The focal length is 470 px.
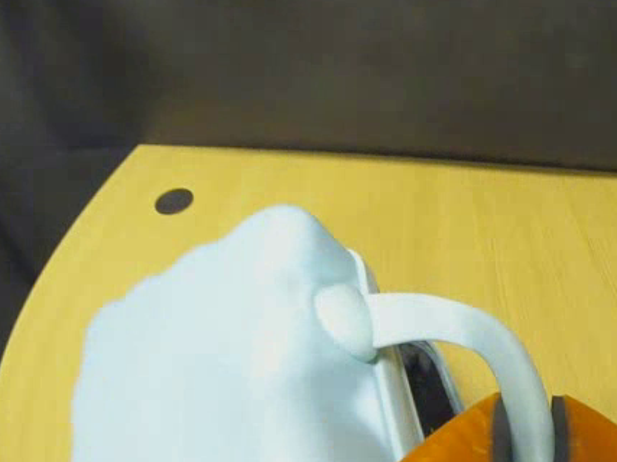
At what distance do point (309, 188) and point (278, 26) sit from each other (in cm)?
24.4

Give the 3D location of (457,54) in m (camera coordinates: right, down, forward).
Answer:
(0.172, -0.257, 0.528)

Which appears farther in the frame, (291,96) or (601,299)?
(291,96)

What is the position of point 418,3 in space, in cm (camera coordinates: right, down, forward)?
(10.5, -30.8, 48.8)

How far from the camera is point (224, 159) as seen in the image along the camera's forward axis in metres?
0.708

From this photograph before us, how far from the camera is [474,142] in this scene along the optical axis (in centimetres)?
62.5

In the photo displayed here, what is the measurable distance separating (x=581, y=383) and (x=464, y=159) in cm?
42.0

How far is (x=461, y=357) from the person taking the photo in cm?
39.5

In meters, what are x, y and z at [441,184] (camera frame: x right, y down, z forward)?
(0.182, -0.074, 0.615)

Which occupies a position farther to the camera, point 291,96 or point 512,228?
point 291,96

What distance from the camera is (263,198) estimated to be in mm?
622

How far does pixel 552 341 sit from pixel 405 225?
0.237m

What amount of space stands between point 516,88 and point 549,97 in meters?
0.051

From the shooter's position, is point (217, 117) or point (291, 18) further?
point (217, 117)

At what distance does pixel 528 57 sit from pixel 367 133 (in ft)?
0.835

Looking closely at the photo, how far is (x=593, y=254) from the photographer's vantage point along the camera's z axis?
0.475 metres

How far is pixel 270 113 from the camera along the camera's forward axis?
0.656 meters

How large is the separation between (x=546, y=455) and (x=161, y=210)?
59.9 cm

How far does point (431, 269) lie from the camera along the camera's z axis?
19.46 inches

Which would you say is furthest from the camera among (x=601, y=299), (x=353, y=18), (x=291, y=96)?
(x=291, y=96)

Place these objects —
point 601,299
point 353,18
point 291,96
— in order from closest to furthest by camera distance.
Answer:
1. point 601,299
2. point 353,18
3. point 291,96

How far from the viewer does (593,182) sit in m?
0.590

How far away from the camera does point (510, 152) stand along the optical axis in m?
0.626
